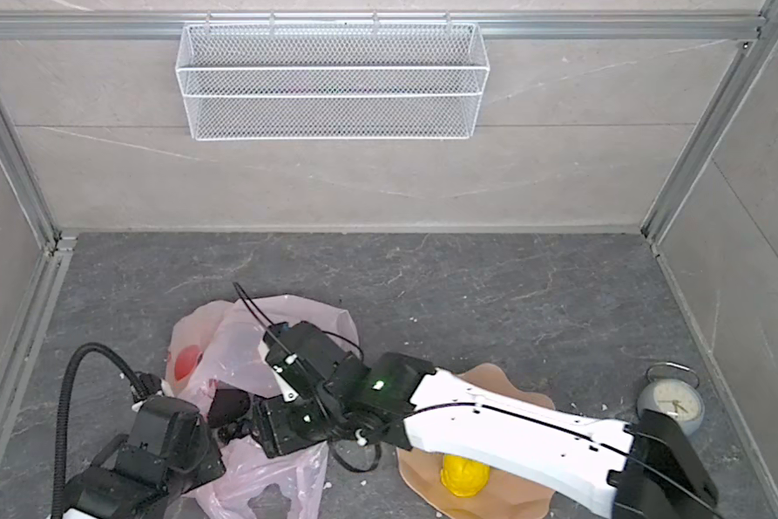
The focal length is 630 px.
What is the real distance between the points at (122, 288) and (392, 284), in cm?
48.8
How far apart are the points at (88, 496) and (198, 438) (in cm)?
18.7
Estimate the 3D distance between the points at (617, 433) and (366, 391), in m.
0.214
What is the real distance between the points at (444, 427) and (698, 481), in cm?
20.0
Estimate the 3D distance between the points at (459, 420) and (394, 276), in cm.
63.6
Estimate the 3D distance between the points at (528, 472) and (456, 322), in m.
0.585
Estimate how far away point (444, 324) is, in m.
1.098
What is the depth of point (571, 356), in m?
1.057
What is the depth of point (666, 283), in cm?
122.2
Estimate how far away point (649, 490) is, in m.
0.452
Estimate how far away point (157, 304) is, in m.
1.120
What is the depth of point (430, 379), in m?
0.581
